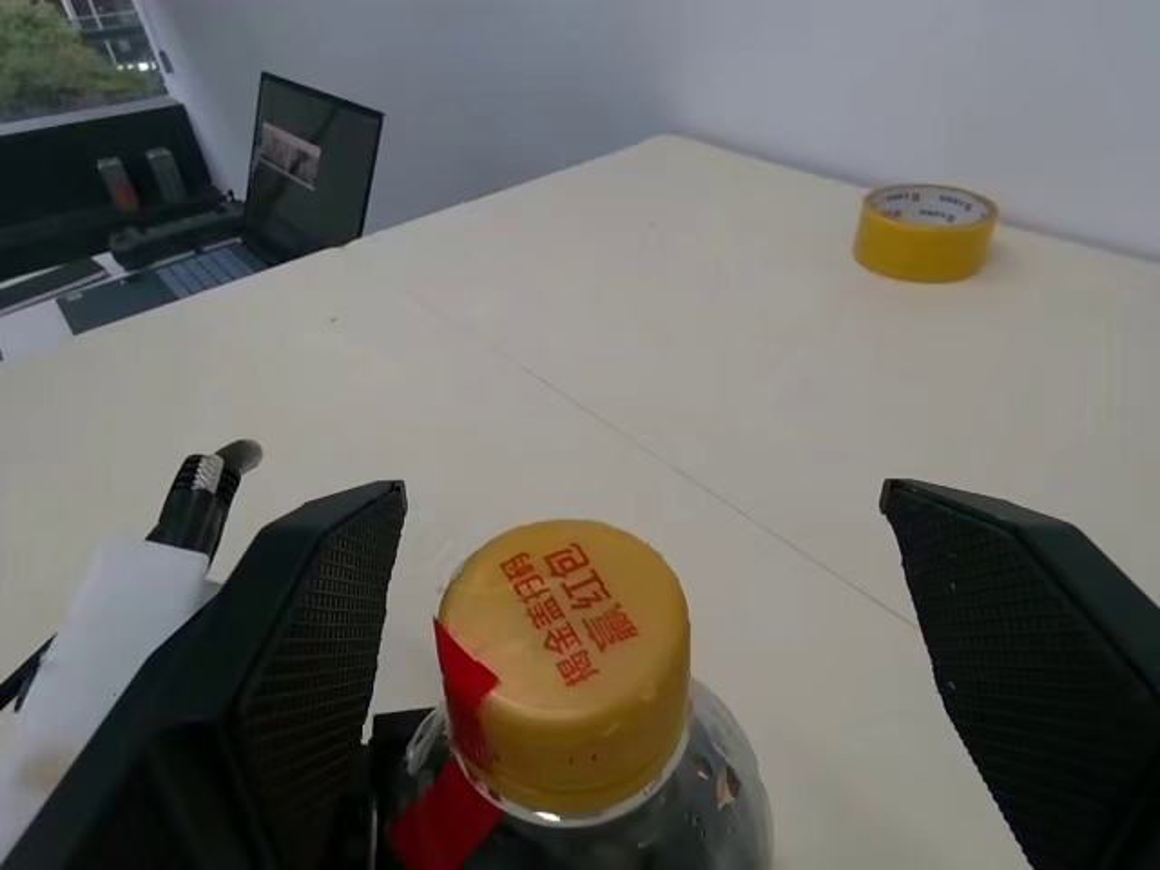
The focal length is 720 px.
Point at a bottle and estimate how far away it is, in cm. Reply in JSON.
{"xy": [573, 751], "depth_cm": 7.7}
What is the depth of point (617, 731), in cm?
7.7
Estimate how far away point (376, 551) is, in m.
0.088
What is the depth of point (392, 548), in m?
0.088
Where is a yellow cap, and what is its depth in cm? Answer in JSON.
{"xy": [570, 608], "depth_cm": 8.6}
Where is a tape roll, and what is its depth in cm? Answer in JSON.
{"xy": [925, 234], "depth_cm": 49.8}
